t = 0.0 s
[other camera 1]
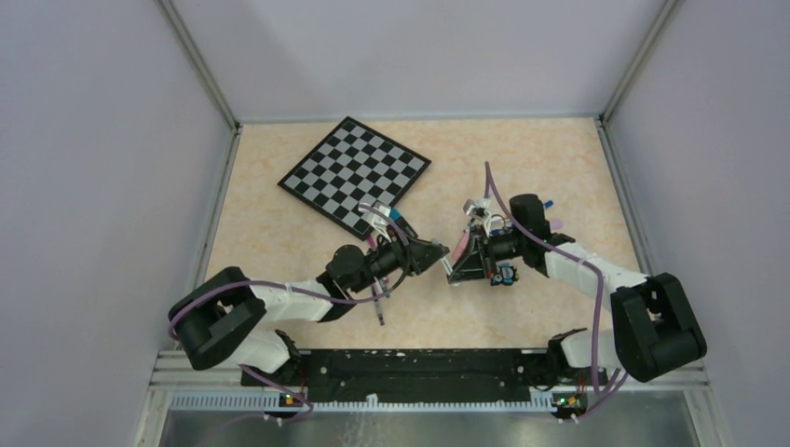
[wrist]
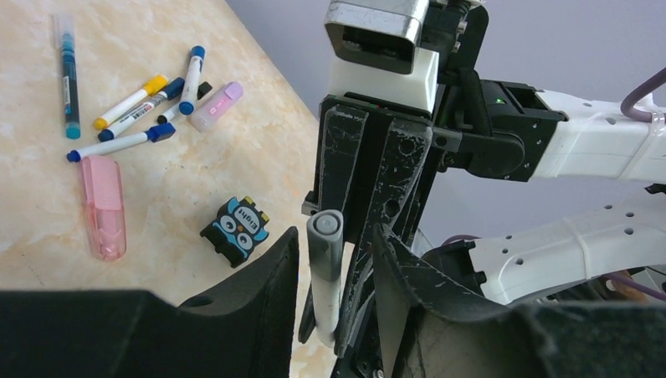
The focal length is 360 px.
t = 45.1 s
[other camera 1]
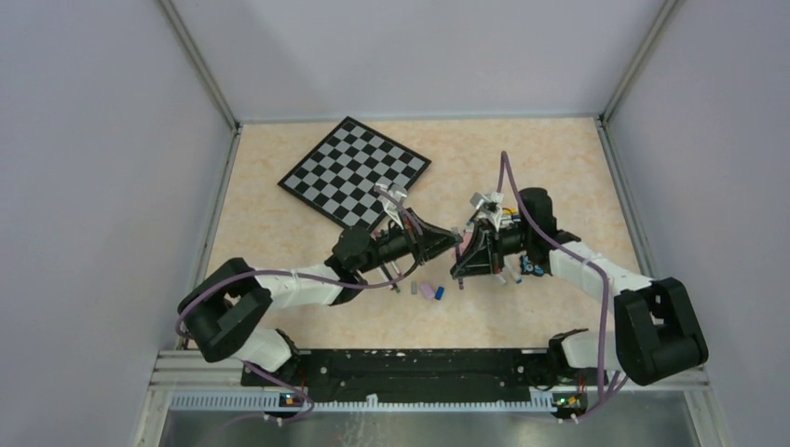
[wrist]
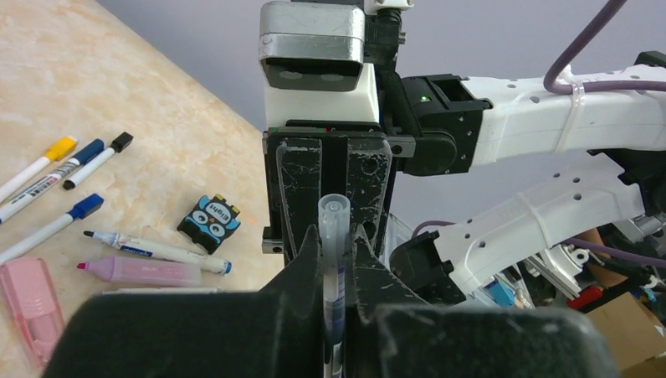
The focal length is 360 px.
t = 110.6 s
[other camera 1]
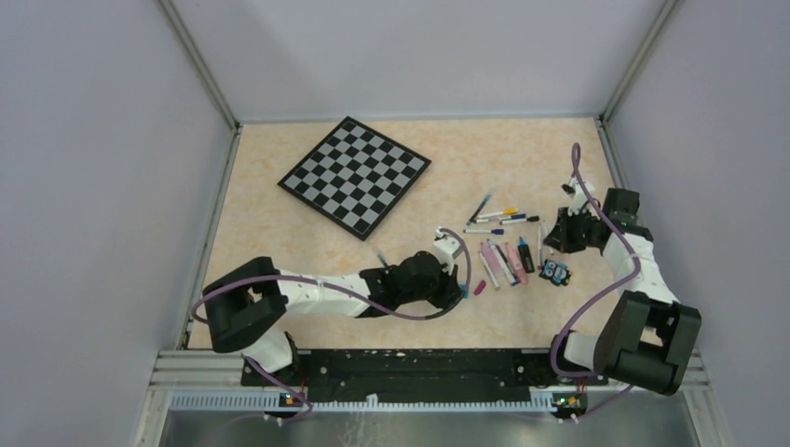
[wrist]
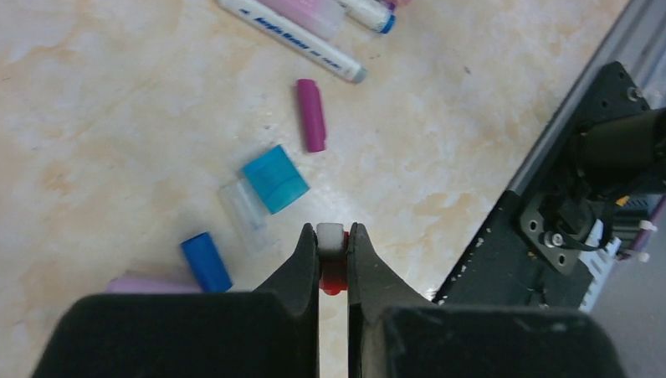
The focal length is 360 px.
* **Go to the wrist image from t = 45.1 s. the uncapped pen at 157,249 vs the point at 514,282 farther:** point at 514,282
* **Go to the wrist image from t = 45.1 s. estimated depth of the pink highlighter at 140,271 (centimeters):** 32.1
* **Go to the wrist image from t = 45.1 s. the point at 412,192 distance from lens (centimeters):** 73.9
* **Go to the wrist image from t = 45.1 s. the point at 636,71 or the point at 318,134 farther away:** point at 636,71
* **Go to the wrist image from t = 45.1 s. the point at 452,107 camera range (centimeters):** 25.9
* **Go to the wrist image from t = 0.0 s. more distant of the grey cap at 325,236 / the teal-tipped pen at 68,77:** teal-tipped pen
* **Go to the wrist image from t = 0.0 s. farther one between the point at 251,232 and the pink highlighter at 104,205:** point at 251,232
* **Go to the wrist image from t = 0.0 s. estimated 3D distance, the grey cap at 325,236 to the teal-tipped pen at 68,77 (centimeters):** 31.4
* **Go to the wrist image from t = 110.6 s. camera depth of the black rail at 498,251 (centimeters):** 26.7
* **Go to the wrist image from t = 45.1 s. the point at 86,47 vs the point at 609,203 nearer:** point at 609,203
